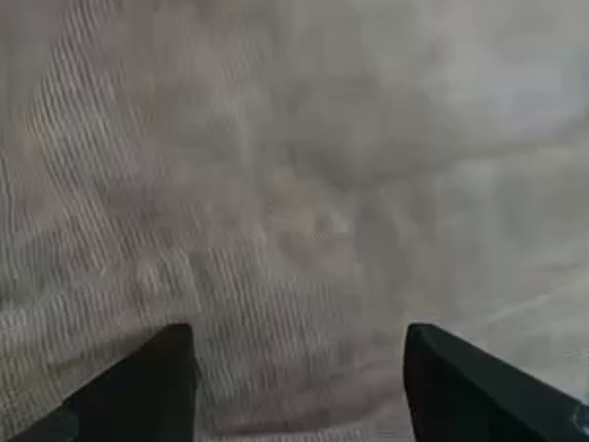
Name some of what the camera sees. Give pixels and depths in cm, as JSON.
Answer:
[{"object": "cloth", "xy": [293, 181], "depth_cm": 12.2}]

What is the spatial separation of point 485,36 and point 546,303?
0.062 metres

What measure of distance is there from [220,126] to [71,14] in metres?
0.032

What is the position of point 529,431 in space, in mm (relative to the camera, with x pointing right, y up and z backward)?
(25, -23, -70)

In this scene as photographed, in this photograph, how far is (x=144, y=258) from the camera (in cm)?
11.2

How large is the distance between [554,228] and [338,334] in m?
0.058

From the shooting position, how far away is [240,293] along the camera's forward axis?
0.118 metres

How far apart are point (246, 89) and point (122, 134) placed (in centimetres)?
2.4

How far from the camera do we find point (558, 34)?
141 mm

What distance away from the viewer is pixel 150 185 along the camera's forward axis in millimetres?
112

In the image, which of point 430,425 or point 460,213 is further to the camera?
point 460,213

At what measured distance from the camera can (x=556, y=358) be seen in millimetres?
152

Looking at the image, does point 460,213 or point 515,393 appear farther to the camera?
point 460,213

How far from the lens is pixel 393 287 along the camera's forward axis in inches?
5.15

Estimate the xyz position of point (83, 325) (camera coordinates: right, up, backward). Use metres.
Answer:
(-0.037, -0.018, -0.107)

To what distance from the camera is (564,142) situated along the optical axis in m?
0.146

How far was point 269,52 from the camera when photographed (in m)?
0.118
